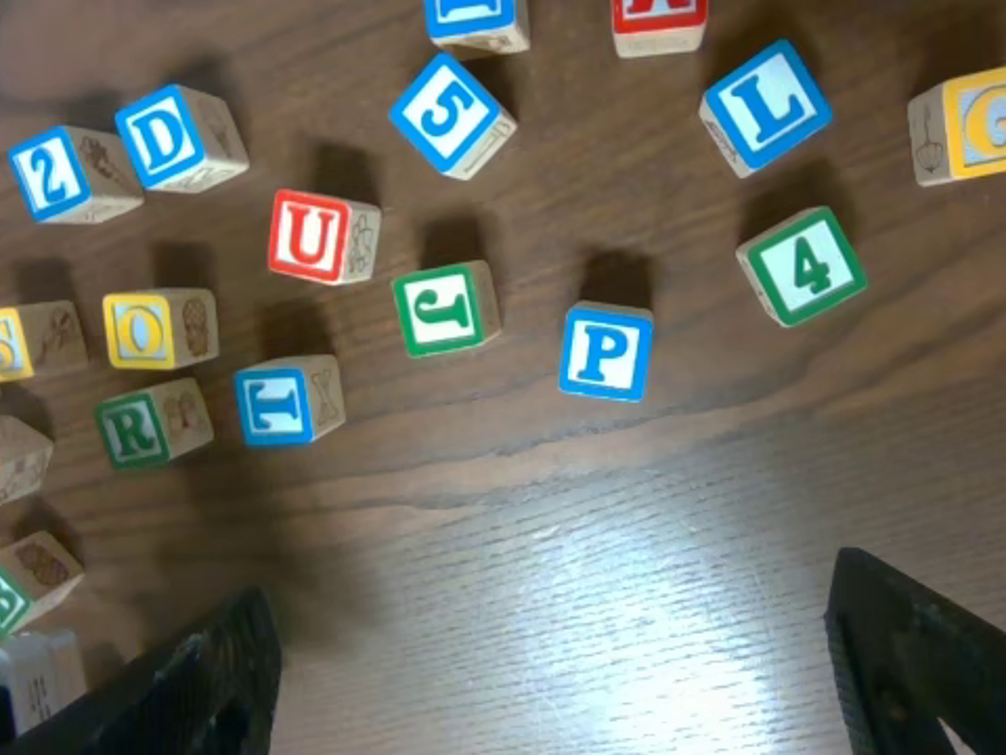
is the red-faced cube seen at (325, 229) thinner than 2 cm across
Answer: No
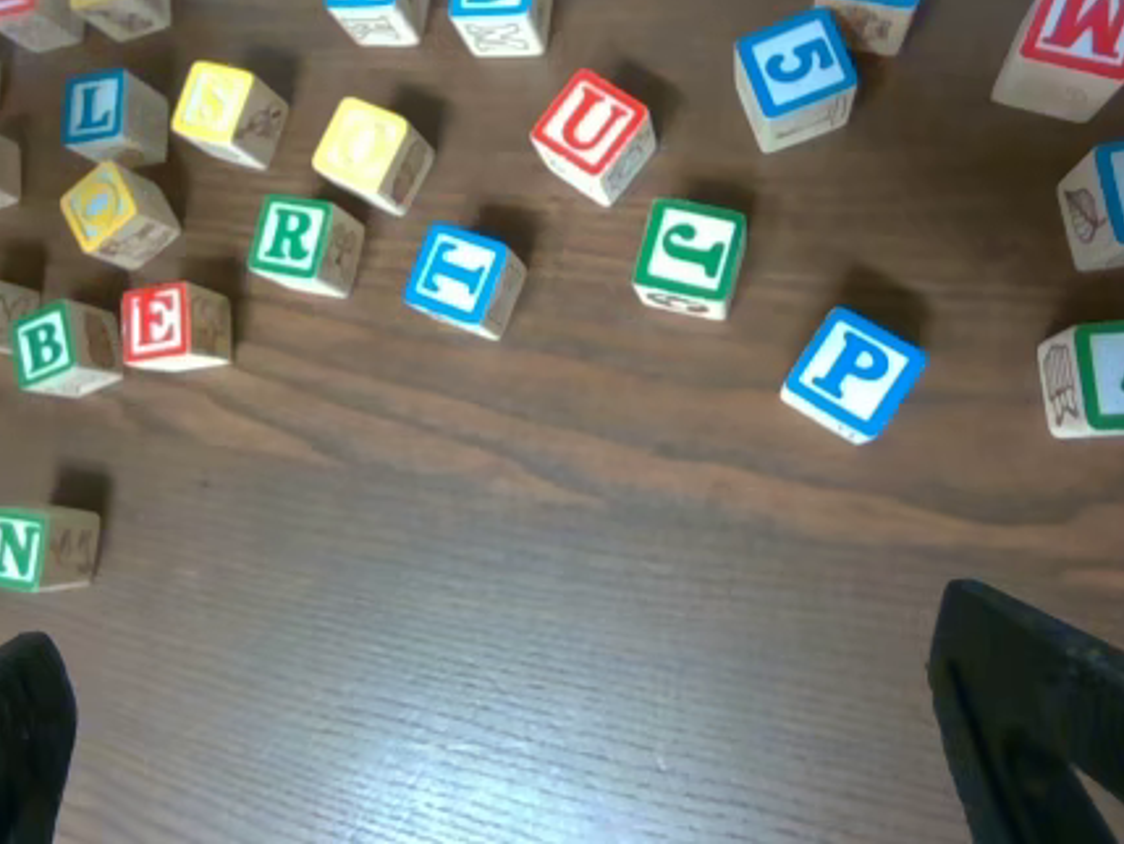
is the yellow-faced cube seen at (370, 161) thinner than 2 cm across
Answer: No
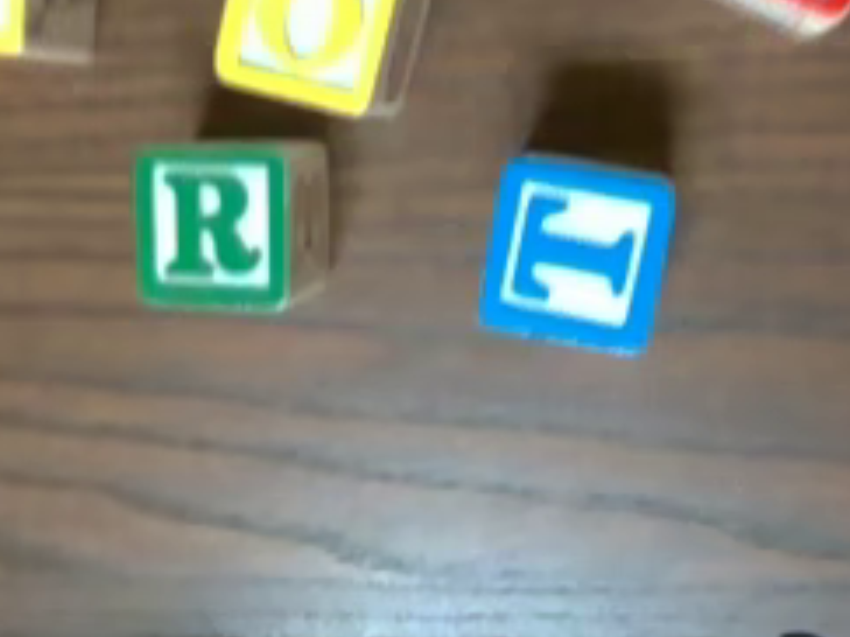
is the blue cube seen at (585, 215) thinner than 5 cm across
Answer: Yes
